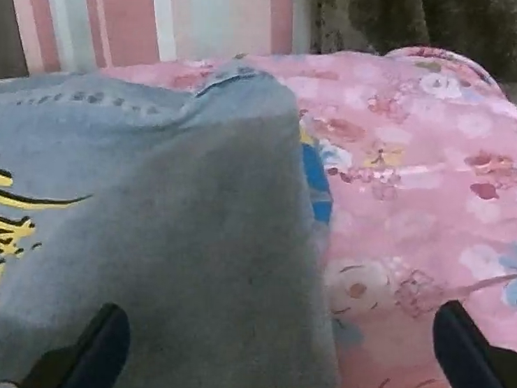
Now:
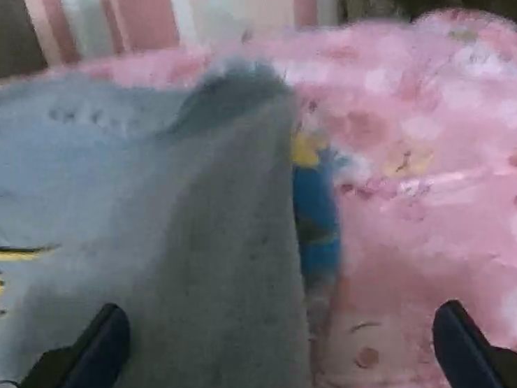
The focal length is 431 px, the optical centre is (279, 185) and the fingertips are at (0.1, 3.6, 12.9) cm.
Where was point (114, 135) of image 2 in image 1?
[135, 118]
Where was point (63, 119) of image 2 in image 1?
[88, 101]
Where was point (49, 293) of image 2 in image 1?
[76, 239]
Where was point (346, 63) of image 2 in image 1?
[327, 82]
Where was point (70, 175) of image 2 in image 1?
[94, 147]
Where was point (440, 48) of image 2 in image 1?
[409, 75]
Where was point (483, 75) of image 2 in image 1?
[446, 98]
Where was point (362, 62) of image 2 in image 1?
[341, 82]
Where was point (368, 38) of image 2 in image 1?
[347, 64]
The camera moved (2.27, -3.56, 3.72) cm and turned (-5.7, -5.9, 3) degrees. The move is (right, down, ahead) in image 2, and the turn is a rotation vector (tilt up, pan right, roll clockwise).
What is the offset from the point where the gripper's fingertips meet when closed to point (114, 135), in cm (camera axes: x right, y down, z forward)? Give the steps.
In image 1: (135, 118)
Lens distortion: small
With the camera's turn undone = (135, 118) rotated by (5.7, 5.9, -3) degrees = (176, 82)
Parallax in x = 176 - 114 = 62 px
Pixels from centre = 176 - 279 = -103 px
Depth = (focal length × move right - pixels from centre × move ahead) / parallax = (431 × 2.27 - (-103) × 3.72) / 62 = (978.37 - (-383.16)) / 62 = 1361.53 / 62 = 22.0 cm
Right of the camera ≈ -8.9 cm
Down from the camera ≈ -2.7 cm
From the fingertips = (right, down, depth) - fingertips = (-8.9, -2.7, 22.0) - (0.1, 3.6, 12.9) = (-9.0, -6.3, 9.1) cm
If I closed now, would that point be between the fingertips? no
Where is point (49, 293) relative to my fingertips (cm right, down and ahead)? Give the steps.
In image 1: (76, 239)
Lens distortion: too large to triangulate
Depth by eye ≈ 14.6 cm
Right of the camera ≈ -8.9 cm
Down from the camera ≈ 4.2 cm
From the fingertips = (right, down, depth) - fingertips = (-8.9, 4.2, 14.6) - (0.1, 3.6, 12.9) = (-9.0, 0.6, 1.7) cm
If I closed now, would that point be between the fingertips? no
